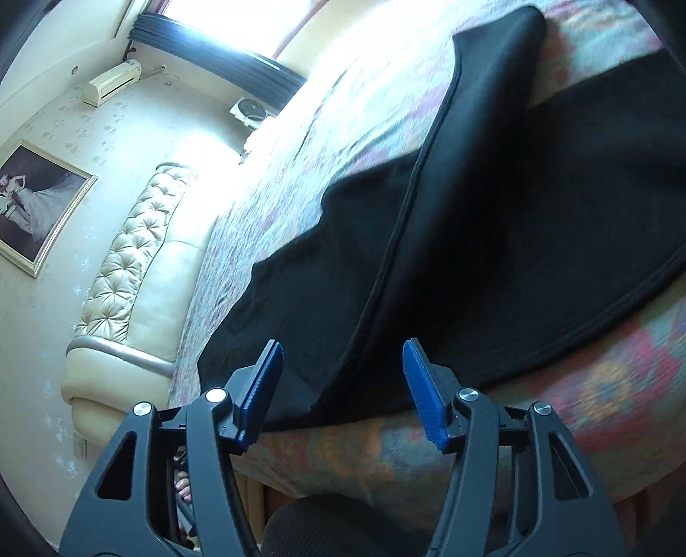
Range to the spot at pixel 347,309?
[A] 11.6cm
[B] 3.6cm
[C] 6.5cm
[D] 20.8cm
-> D
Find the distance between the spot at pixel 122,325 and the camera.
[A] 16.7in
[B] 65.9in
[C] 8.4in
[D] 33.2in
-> D
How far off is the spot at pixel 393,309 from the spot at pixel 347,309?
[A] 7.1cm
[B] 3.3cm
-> A
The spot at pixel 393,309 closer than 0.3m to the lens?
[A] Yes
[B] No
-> A
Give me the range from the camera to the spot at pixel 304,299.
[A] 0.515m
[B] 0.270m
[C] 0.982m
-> B
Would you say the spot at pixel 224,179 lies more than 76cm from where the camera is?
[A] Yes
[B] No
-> A
